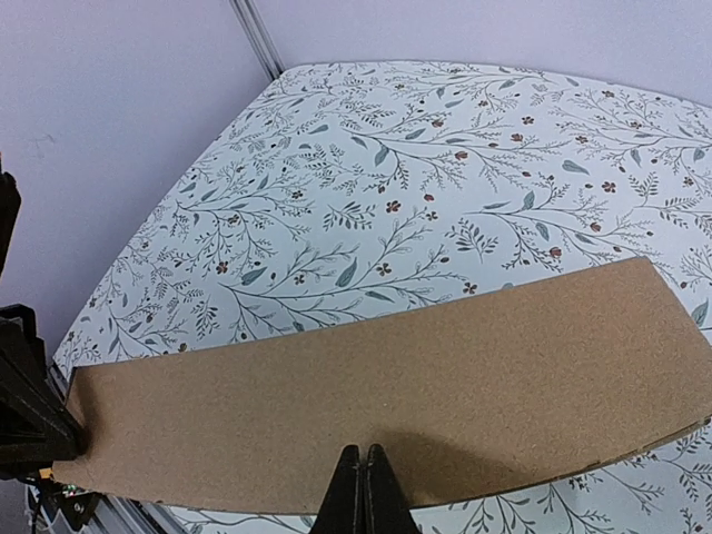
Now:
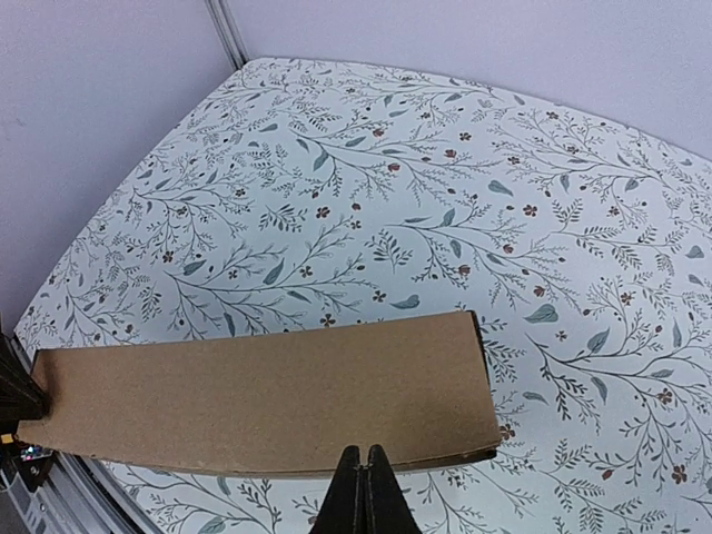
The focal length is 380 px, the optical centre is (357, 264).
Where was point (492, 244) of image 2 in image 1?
[578, 223]
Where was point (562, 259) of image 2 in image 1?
[650, 233]
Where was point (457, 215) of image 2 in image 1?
[537, 197]
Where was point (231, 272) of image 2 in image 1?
[298, 277]
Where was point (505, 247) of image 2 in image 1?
[592, 226]
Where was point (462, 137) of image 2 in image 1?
[525, 121]
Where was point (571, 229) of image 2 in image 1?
[652, 203]
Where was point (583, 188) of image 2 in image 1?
[654, 161]
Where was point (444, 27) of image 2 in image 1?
[488, 14]
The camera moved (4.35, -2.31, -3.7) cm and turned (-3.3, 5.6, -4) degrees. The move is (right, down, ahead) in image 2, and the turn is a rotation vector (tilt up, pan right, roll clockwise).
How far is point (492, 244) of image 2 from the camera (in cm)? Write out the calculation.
In image 1: (578, 223)
Lens distortion: too large to triangulate
Depth ≈ 37.4 cm
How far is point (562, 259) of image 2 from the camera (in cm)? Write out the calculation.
In image 1: (650, 233)
Lens distortion: too large to triangulate
Depth ≈ 35.0 cm
